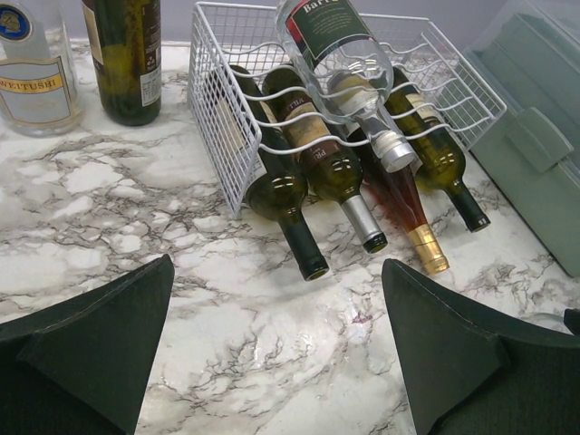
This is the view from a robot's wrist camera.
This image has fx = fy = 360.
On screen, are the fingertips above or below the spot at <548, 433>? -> Above.
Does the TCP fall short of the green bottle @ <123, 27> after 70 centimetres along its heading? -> No.
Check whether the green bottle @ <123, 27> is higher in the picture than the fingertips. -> Yes.
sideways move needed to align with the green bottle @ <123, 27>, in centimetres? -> Left 16.3 centimetres.
